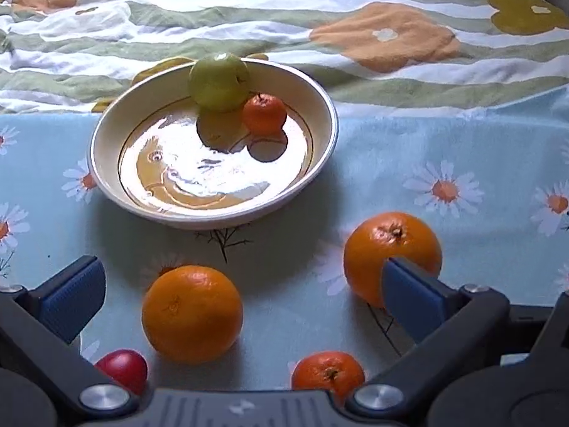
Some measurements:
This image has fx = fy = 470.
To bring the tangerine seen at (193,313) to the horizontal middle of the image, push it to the right.
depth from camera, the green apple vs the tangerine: farther
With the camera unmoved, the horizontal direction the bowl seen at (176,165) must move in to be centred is right.
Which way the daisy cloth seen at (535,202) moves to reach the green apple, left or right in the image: left.
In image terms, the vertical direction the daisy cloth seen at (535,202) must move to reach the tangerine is down.
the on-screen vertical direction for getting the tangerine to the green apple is up
